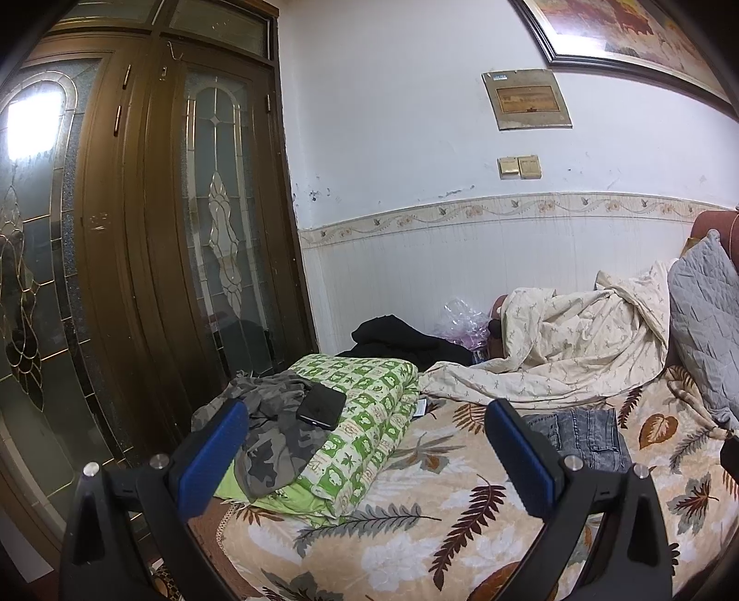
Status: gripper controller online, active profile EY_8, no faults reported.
Tell me the depth offset from the camouflage garment @ (273, 429) to the spot at (556, 389).
~6 inches
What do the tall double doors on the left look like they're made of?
They look like brown-painted wood or metal frames with decorative glass panels.
camera to the spot at (344, 193) distance pls
~49 inches
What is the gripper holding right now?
Nothing, it's empty.
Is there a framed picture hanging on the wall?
Yes, part of a framed picture is visible at the top right.
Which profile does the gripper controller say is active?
EY_8
